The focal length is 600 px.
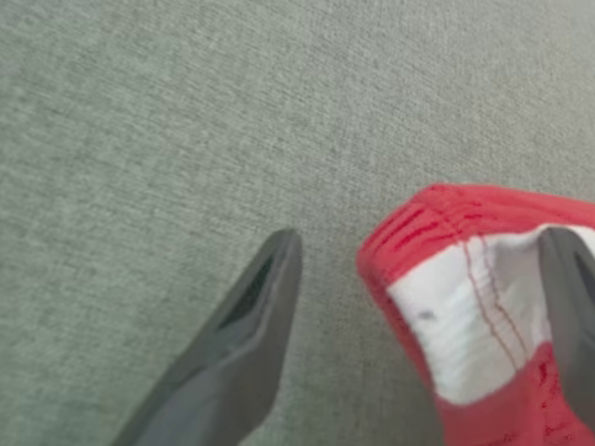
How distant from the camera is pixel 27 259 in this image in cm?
13.0

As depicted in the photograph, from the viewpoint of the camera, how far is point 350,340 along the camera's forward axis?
149 millimetres

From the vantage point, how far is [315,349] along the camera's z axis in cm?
14.4

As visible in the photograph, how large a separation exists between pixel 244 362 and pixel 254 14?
0.131 meters

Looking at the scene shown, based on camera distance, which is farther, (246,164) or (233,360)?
(246,164)

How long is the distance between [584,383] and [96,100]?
12.5 centimetres

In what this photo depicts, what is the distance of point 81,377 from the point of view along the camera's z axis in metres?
0.125

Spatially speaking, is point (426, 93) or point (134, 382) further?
point (426, 93)

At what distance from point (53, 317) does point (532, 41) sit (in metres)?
0.228

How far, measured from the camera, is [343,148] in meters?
0.176

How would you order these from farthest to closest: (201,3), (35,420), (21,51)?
1. (201,3)
2. (21,51)
3. (35,420)

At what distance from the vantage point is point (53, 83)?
0.150 m

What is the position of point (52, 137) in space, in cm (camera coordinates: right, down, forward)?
(-5.3, -1.9, 14.3)

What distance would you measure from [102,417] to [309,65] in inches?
4.47

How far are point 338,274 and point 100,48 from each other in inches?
3.18

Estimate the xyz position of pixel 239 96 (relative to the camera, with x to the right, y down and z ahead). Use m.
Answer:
(-0.015, -0.034, 0.169)

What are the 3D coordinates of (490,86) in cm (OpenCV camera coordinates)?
(7.5, -5.3, 22.4)

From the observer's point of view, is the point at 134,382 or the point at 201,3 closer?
the point at 134,382

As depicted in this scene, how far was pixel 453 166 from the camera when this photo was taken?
192mm

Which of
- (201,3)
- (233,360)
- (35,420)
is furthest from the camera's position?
(201,3)

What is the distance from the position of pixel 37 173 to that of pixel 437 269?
8.9 cm

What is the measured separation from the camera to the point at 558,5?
306mm

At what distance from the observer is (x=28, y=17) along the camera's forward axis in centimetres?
15.5
